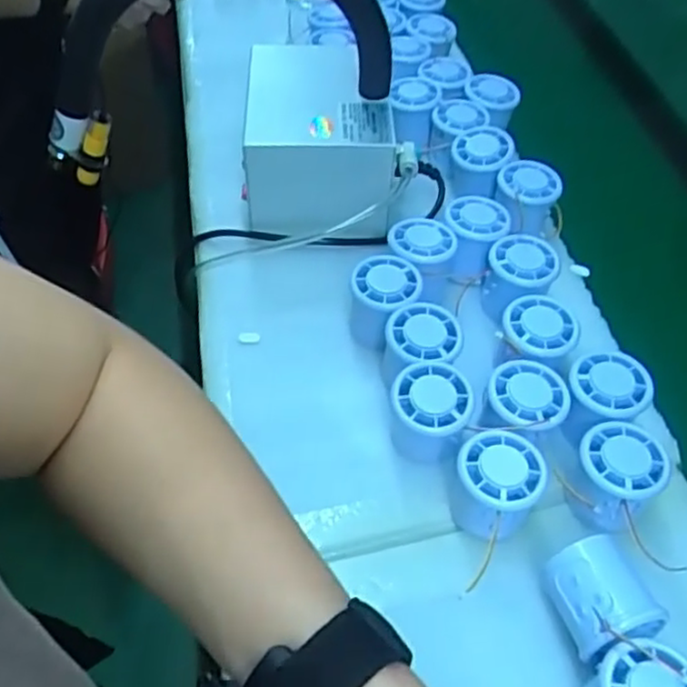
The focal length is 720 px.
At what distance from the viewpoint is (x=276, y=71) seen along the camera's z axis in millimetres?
721

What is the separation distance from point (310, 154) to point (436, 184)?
0.162 metres

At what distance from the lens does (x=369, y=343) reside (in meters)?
0.581

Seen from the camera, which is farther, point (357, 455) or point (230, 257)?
point (230, 257)

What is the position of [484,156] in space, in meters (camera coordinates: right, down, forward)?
(0.132, -0.175, 0.674)

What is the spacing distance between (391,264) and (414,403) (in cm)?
13.1

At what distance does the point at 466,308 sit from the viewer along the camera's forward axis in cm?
61.7

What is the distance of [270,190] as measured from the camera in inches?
25.00

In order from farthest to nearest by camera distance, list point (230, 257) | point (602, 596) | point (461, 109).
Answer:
point (461, 109), point (230, 257), point (602, 596)

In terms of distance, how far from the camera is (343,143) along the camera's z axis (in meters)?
0.595

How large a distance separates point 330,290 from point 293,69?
24.5cm

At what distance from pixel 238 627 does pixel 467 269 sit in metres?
0.422

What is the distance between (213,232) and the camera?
65.4 centimetres

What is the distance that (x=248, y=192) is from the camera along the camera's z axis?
63.9 cm

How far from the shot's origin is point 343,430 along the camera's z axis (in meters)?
0.557

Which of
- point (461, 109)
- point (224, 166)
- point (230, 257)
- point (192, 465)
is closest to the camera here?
point (192, 465)

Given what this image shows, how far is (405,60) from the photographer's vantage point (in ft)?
2.574

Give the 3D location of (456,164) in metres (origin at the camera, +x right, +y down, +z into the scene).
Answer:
(0.109, -0.172, 0.693)

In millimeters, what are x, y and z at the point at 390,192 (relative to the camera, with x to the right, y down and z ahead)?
(41, -132, 626)

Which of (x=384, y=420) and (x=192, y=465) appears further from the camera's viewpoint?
(x=384, y=420)

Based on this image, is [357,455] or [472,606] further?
[357,455]

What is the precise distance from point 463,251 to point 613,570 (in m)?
0.279

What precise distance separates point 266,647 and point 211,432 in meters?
0.081
